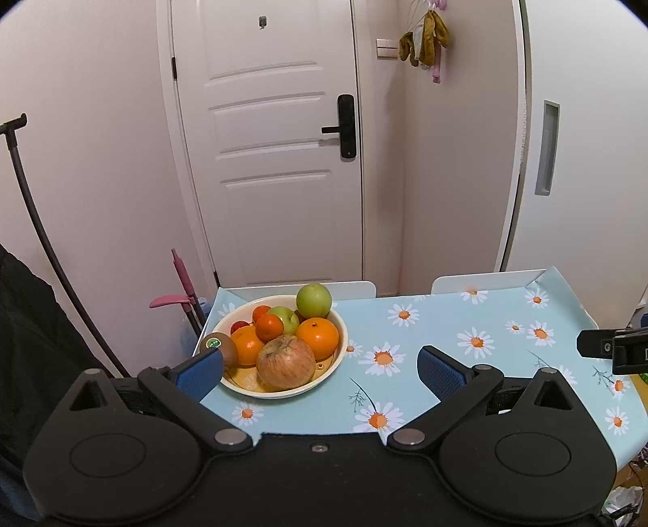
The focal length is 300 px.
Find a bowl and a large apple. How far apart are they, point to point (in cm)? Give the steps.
Bowl: pixel (239, 378), depth ≈ 39.4 cm
Large apple: pixel (314, 297), depth ≈ 43.2 cm
Difference in the image plane ≈ 15.1 cm
Depth difference = 43.2 − 39.4 = 3.8 cm
Total distance = √(difference in the image plane² + depth difference²) = √(15.1² + 3.8²) = 15.6 cm
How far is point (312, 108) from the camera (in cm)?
110.6
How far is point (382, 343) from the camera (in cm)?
44.6
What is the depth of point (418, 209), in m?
1.13
